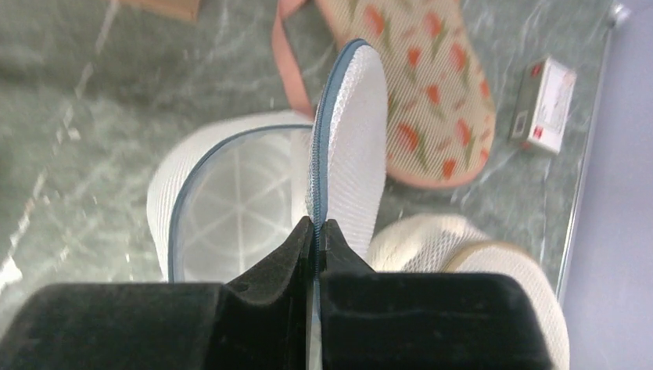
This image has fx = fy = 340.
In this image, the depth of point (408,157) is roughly 34.1 cm.
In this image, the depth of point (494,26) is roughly 44.2 cm.
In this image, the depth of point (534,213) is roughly 44.9 cm.
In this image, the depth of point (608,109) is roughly 52.1 cm.
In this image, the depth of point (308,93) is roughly 36.0 cm.
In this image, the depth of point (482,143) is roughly 37.2 cm.
